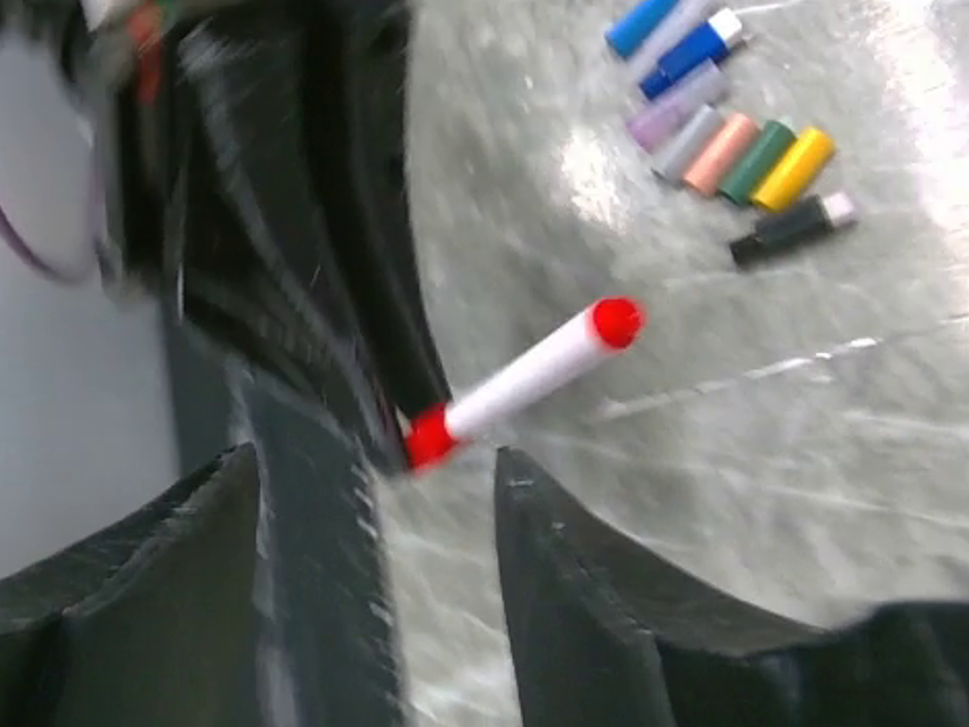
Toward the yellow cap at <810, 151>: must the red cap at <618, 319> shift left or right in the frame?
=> right
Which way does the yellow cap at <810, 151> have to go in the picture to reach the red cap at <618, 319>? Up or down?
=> down
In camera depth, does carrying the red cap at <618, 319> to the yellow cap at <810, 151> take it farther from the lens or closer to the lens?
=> farther
